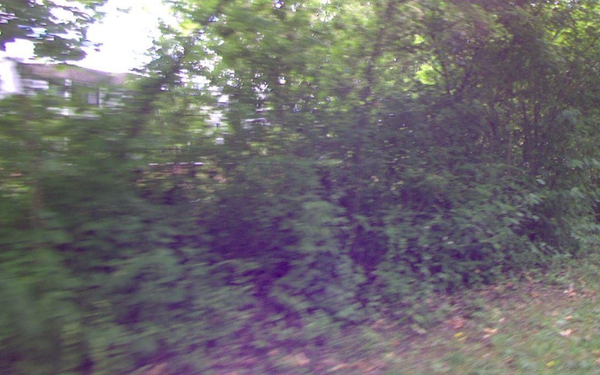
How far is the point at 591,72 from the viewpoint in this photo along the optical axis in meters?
6.58

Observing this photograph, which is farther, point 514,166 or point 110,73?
point 514,166

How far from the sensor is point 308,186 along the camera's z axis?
14.8 ft

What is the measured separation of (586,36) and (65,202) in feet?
18.9

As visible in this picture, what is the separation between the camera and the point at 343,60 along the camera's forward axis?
5.35 m

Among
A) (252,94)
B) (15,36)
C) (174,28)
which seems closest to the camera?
(15,36)

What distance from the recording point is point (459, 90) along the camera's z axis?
586 cm

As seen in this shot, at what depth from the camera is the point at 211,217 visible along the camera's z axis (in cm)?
418

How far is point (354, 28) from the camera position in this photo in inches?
193

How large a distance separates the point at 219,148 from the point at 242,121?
0.55 m

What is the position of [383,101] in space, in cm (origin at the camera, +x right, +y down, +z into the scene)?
(83, -82, 522)

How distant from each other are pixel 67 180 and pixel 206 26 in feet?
4.09

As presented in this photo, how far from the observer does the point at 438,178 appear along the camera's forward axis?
4.88m

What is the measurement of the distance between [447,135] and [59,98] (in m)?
4.29

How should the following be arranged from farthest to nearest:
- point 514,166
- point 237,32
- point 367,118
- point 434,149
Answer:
point 514,166
point 434,149
point 367,118
point 237,32

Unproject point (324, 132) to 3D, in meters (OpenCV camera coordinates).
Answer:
(0.22, -0.46, 4.63)

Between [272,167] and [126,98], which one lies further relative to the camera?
[272,167]

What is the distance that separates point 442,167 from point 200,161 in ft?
7.59

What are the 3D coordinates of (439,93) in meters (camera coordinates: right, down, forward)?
(1.48, -0.96, 5.56)

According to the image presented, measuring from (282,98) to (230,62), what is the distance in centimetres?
66

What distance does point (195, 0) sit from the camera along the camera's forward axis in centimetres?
332

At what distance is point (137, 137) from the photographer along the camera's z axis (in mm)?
3242

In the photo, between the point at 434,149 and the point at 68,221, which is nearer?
the point at 68,221
